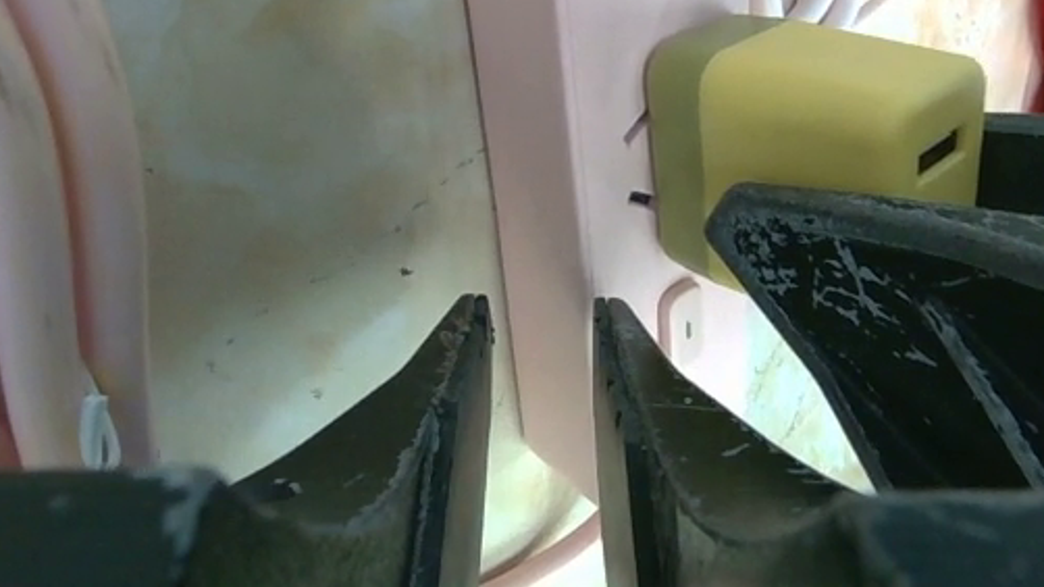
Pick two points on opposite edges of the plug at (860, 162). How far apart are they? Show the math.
Physical span ~ 4.9 cm
Edges: (649, 145), (979, 172)
Apparent span = sqrt((979 - 649)**2 + (172 - 145)**2) = 331 px
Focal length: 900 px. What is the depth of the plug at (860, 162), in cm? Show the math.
Depth = focal length * physical span / apparent span = 900 * 4.9 / 331 = 13.3 cm
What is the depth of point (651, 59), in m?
0.143
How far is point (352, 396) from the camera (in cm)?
15.2
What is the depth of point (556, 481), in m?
0.206
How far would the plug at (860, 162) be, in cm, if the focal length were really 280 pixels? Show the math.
Depth = focal length * physical span / apparent span = 280 * 4.9 / 331 = 4.1 cm
